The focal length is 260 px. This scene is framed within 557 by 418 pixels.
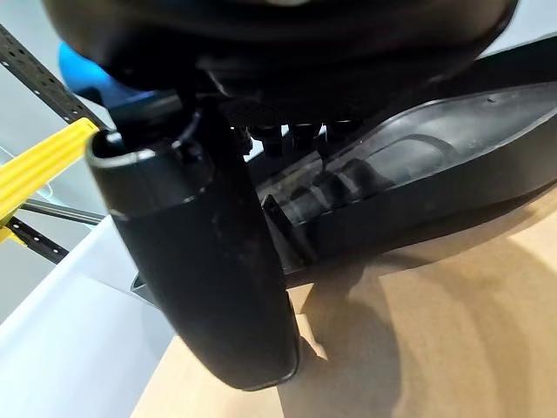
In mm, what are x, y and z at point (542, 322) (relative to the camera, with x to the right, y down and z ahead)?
(65, 26, 63)

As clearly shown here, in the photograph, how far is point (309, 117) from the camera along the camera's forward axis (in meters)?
0.067

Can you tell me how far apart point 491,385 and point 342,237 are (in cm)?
5.7

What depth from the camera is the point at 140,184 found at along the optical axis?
0.155 feet

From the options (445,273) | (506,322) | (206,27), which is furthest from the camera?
(445,273)

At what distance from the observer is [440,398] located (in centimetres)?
6.5

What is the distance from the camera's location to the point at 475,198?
0.293 ft

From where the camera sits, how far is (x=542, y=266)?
2.80 inches

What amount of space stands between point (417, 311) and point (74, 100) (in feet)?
2.125

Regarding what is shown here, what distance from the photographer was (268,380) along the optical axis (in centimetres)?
8.0

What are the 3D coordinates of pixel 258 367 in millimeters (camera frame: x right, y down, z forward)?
(-5, 43, 75)

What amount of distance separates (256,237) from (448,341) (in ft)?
0.202

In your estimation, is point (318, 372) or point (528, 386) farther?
point (318, 372)

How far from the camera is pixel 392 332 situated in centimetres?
8.4

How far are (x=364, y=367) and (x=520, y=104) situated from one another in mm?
139

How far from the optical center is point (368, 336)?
87 mm

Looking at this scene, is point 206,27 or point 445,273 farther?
point 445,273

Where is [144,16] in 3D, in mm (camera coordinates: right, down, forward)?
(-20, -31, 41)

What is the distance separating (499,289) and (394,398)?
1.68 inches

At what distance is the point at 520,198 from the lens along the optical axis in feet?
0.296

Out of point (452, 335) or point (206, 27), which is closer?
point (206, 27)

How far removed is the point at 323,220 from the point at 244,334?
0.050 metres

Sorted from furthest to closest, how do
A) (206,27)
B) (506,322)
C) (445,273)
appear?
(445,273), (506,322), (206,27)
